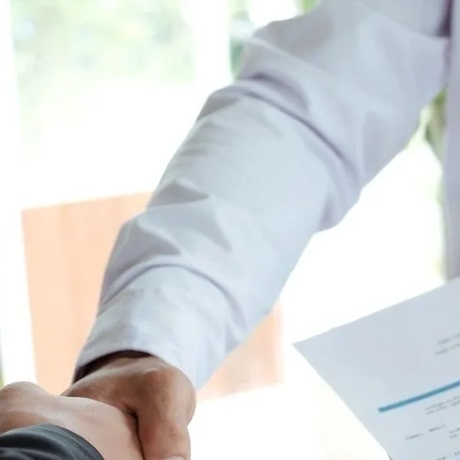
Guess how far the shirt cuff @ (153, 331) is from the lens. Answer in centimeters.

Somewhere near 117.8 cm.

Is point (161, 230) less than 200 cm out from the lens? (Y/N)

Y

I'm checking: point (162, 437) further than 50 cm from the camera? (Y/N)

Y

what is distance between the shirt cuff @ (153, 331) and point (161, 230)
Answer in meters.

Roughly 0.087 m in a straight line.

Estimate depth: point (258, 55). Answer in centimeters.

Maybe 134.7 cm.

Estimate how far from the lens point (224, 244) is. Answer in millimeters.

1236 mm or so.

